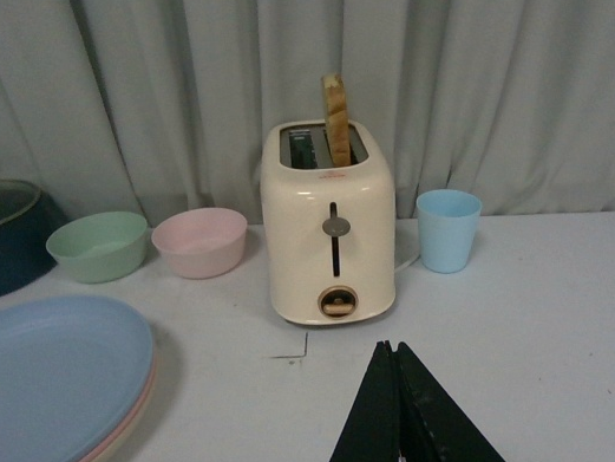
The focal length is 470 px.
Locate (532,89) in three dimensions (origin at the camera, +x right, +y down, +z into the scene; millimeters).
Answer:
(283, -178, 577)

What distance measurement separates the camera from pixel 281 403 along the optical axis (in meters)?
0.406

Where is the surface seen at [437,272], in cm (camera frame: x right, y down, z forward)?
(16.0, 5.1, 56.9)

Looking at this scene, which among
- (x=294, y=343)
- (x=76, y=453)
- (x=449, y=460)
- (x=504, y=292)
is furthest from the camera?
(x=504, y=292)

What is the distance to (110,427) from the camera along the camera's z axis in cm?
34.9

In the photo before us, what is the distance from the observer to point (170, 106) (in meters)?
0.595

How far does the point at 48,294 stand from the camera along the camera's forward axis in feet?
1.893

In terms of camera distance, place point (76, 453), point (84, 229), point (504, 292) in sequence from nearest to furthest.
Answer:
point (76, 453) < point (504, 292) < point (84, 229)

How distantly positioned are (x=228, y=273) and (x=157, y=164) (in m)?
0.186

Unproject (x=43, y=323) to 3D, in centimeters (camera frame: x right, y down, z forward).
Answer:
(-27.9, 9.8, 50.8)

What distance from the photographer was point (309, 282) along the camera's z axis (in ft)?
1.491

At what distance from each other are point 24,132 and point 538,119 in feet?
2.168

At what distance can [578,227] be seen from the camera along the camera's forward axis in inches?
25.44

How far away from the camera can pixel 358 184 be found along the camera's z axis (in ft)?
1.404

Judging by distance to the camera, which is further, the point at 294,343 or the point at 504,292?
the point at 504,292

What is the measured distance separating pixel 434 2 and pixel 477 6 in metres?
0.049

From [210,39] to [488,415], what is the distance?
1.600 feet

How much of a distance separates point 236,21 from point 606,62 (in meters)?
0.444

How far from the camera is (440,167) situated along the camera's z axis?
635 millimetres

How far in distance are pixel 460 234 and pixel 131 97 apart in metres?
0.435

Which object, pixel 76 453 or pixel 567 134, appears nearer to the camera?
pixel 76 453

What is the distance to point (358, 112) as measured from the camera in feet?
1.928
